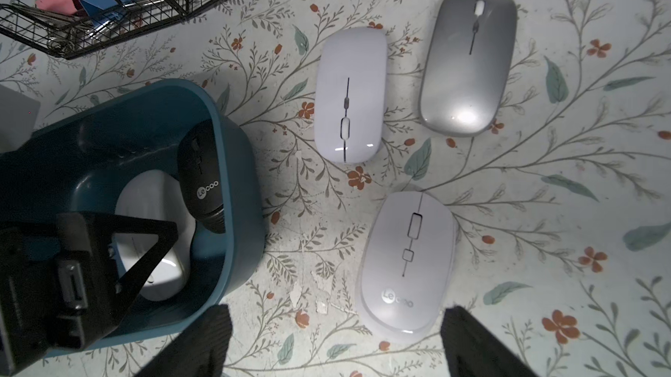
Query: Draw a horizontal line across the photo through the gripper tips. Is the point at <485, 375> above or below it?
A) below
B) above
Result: A
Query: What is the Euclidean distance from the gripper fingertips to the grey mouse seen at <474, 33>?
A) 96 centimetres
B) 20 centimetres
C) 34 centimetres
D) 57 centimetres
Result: B
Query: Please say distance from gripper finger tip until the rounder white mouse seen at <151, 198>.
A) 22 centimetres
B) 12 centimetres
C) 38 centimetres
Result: A
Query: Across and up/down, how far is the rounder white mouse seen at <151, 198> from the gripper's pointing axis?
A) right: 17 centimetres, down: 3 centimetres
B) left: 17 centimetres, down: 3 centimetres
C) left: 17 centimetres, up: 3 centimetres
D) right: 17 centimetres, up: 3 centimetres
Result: B
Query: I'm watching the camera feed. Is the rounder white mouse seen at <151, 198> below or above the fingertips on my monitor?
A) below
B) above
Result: B
